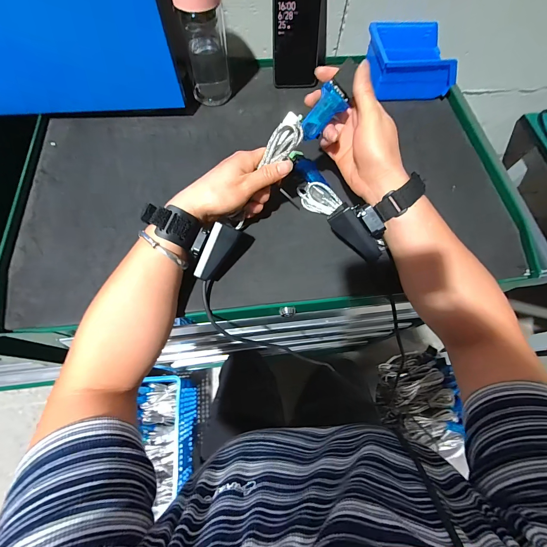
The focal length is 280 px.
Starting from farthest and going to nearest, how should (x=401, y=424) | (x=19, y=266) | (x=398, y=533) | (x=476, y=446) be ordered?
(x=401, y=424), (x=19, y=266), (x=476, y=446), (x=398, y=533)

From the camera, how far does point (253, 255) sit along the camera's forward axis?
1.195ft

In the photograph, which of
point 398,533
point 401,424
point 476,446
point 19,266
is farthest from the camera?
point 401,424

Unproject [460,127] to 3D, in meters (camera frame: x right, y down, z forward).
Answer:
(0.322, -0.252, 0.476)

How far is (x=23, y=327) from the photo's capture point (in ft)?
1.045

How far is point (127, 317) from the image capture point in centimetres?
26.6

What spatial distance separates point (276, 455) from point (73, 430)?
7.19 inches

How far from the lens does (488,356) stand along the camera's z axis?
0.285 m

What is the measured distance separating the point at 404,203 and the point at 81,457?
0.372 metres

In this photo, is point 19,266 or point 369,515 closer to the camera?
point 369,515

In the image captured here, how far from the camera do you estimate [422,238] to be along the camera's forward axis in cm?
29.9

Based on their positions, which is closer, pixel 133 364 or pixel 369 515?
pixel 369 515

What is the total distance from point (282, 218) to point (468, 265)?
0.228 metres

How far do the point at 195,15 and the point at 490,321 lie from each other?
0.529 m

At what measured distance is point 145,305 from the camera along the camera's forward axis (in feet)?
0.903

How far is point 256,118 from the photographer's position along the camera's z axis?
466 millimetres

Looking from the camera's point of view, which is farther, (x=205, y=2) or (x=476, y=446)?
(x=205, y=2)

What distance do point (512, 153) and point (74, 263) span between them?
1110 millimetres

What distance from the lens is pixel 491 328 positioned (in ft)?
0.932

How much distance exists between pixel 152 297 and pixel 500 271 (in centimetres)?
45.0

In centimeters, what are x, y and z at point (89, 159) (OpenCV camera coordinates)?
(-27.5, -17.0, 41.1)

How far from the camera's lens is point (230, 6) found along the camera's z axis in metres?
0.454

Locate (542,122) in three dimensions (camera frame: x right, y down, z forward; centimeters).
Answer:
(66.9, -37.4, 68.5)
